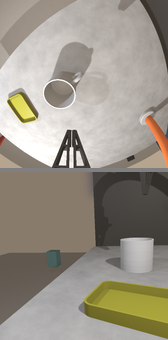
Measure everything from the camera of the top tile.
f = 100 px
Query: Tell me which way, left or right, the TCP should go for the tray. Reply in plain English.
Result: Hmm, left.
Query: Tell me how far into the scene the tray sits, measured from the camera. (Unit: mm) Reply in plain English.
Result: Somewhere near 369 mm.
